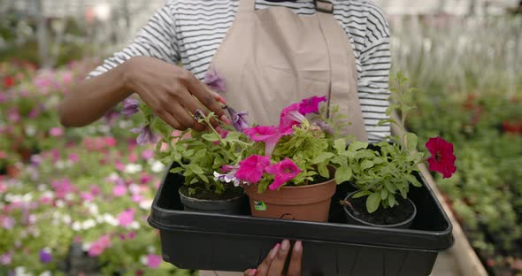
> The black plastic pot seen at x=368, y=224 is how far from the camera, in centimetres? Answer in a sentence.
The distance between the lens and the black plastic pot seen at x=368, y=224 is 110.1 centimetres.
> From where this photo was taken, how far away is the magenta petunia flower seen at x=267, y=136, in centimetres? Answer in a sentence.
Relative to the camera, the magenta petunia flower seen at x=267, y=136 sits at a depth of 108.5 centimetres.
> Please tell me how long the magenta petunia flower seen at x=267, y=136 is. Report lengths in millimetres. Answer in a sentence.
The length of the magenta petunia flower seen at x=267, y=136 is about 70 millimetres.
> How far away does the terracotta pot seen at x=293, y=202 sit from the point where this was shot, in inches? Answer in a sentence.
The terracotta pot seen at x=293, y=202 sits 43.8 inches from the camera.
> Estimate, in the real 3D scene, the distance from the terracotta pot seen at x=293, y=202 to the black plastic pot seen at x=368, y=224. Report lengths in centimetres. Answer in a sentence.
The distance separating the terracotta pot seen at x=293, y=202 and the black plastic pot seen at x=368, y=224 is roughly 11.9 centimetres.
